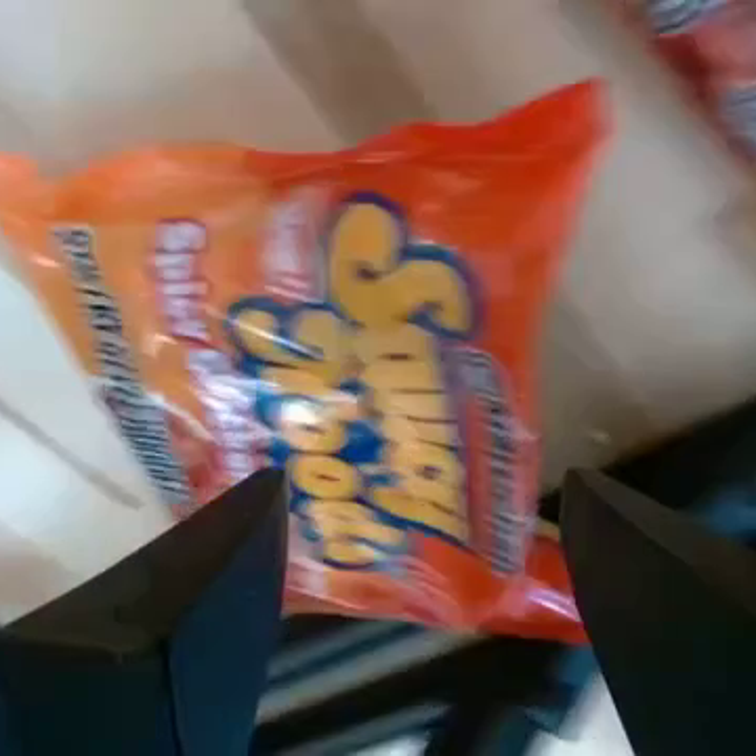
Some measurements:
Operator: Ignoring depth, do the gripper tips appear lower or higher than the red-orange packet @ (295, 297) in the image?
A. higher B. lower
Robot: B
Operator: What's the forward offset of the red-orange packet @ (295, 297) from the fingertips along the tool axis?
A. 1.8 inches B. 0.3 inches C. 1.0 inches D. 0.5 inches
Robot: C
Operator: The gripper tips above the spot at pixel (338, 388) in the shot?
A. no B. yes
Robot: A
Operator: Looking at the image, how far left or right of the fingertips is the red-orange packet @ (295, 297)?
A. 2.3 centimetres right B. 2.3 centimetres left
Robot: B
